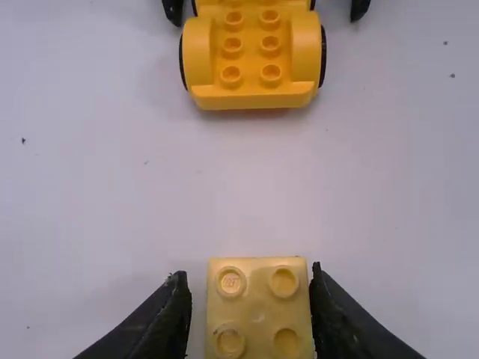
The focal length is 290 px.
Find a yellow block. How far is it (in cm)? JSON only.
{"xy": [258, 314], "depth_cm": 8.6}
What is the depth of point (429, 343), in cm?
9.8
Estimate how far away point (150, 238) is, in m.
0.119
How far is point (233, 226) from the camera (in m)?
0.118
